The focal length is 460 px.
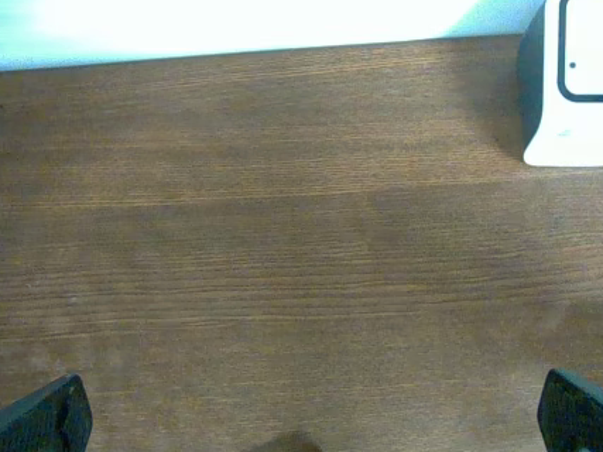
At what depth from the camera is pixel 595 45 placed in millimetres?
332

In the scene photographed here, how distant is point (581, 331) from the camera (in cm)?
34.5

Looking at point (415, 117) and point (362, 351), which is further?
point (415, 117)

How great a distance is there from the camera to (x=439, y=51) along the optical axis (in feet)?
1.406

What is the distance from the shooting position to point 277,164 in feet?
1.322

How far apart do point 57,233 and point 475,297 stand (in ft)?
1.149

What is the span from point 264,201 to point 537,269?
0.756 ft

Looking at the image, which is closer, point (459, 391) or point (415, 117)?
point (459, 391)

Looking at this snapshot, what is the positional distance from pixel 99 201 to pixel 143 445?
20.3 cm

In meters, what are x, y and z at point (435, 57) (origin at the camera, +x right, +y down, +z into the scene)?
(0.126, -0.158, 0.427)

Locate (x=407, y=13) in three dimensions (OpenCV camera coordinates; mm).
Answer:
(94, -187, 403)

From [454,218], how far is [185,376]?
0.250 meters

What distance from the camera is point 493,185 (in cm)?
38.6

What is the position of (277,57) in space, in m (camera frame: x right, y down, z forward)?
(-0.022, -0.159, 0.436)

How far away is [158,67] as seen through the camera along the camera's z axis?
17.35 inches

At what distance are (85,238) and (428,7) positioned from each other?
13.99 inches

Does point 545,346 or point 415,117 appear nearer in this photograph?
point 545,346

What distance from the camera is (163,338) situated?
14.25 inches

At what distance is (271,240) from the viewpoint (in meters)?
0.382

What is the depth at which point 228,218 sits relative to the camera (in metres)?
0.390

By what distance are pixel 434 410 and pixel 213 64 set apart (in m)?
0.357
